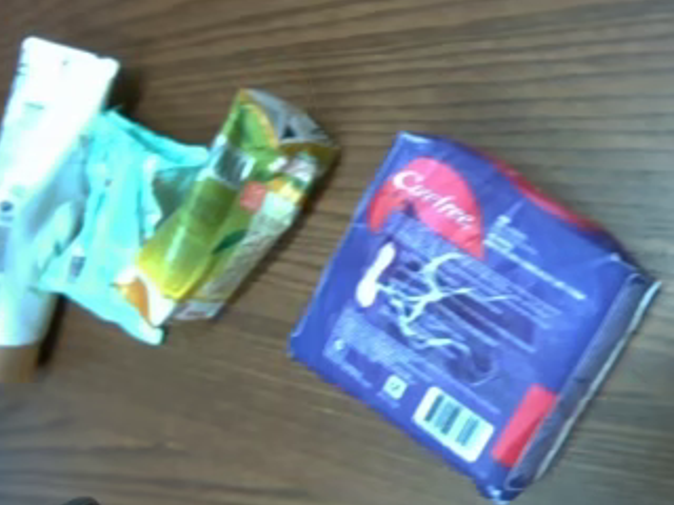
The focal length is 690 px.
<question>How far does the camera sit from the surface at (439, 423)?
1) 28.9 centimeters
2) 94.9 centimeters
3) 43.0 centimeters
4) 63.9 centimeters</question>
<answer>1)</answer>
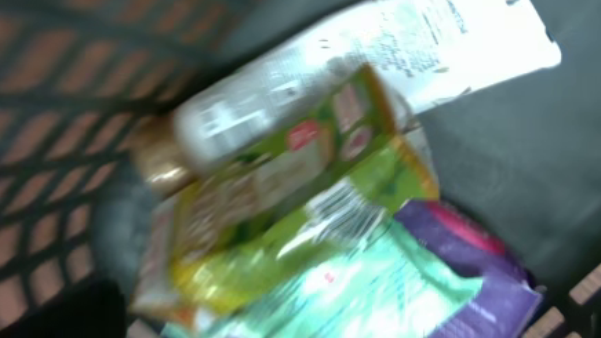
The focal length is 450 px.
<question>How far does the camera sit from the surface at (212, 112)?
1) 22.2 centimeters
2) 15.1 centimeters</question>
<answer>1)</answer>
